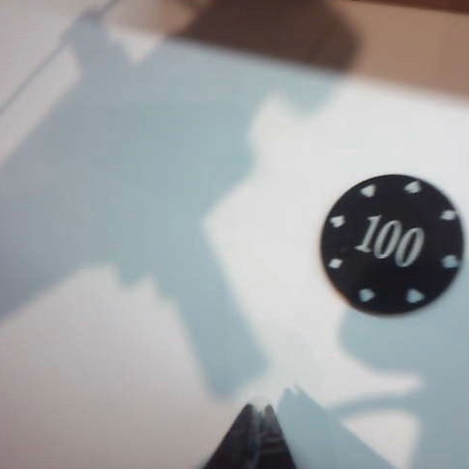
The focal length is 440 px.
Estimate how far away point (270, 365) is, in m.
0.124
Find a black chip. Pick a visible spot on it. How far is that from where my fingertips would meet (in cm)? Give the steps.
Where the fingertips would meet: pixel (258, 406), depth ≈ 9.6 cm
Black chip: pixel (393, 236), depth ≈ 12.1 cm
Forward = object depth - fingertip depth = 12.1 - 9.6 = 2.5 cm
Right of the fingertips ≈ 3.4 cm
Down from the fingertips ≈ -3.6 cm
Total distance = √(forward² + right² + down²) = √(2.5² + 3.4² + (-3.6)²) = 5.5 cm
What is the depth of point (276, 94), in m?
0.153
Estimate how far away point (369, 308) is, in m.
0.117
